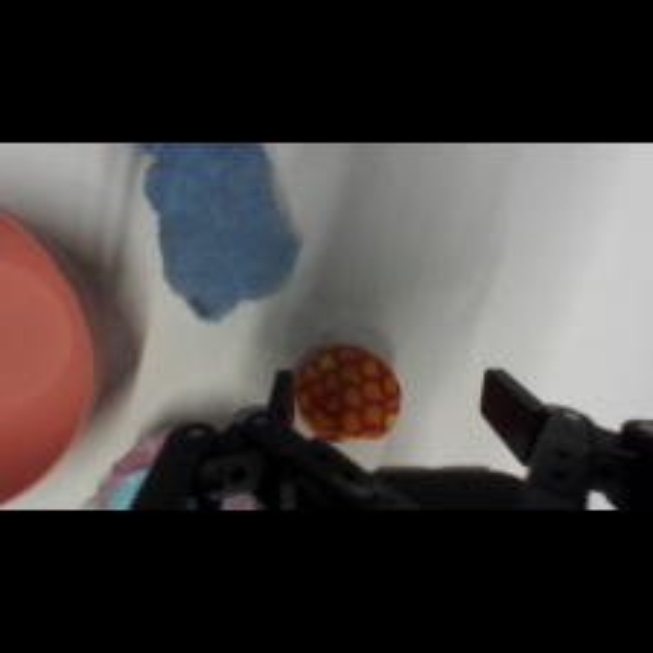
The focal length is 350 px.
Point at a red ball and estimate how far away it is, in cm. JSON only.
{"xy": [348, 392], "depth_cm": 20.2}
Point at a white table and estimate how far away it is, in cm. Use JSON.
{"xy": [482, 249], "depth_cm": 25.5}
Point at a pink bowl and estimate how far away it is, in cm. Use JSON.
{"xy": [36, 357], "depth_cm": 22.1}
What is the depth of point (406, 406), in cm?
26.8
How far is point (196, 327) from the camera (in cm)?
23.6
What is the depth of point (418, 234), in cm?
24.7
